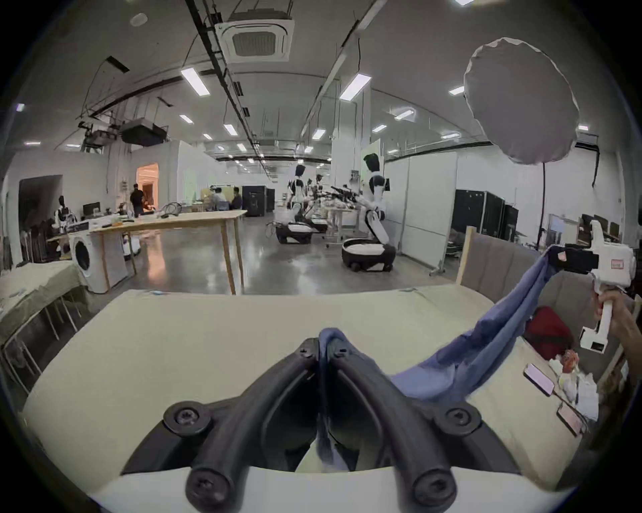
- between the spot at <418, 106> and the spot at <294, 219> which is further from camera
- The spot at <418, 106>.
- How far from the camera would you say the spot at <215, 216> is? (in feet)
- 4.8 feet.
- Find the depth of the spot at <291, 304>. (in feet)
- 2.5 feet.
- Compare the depth of the spot at <373, 313> and the spot at <469, 180>; which is closer to the camera?
- The spot at <373, 313>.
- depth from camera for the spot at <360, 115>
(in feet)
- 15.8 feet.
- Can you estimate how far the spot at <373, 313> is from the spot at <215, 216>? (in feet)
- 4.8 feet.
